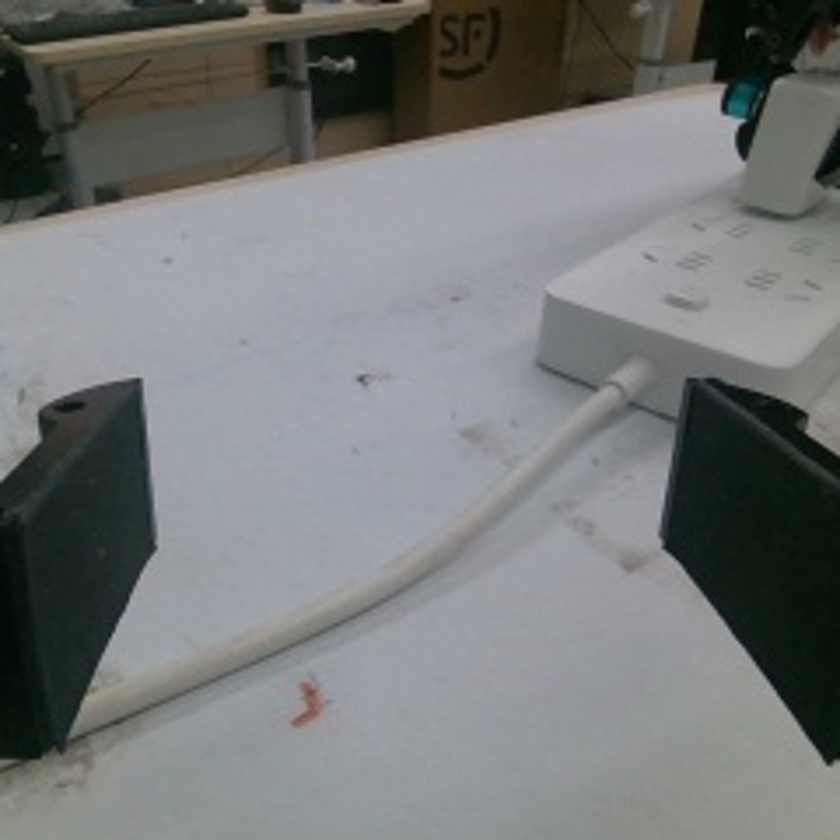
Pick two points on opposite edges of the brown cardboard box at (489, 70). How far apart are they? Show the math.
True size ≈ 57.2 cm
Edges: (397, 70), (561, 70)
Apparent size = 561 - 397 = 164 px
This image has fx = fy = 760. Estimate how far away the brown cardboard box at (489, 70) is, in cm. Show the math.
Depth = focal length · true size / apparent size = 760 · 57.2 / 164 = 265.1 cm
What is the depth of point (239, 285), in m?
0.36
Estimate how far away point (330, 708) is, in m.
0.17
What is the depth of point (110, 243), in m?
0.41
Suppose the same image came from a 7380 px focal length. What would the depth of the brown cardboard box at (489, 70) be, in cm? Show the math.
Depth = focal length · true size / apparent size = 7380 · 57.2 / 164 = 2574.0 cm
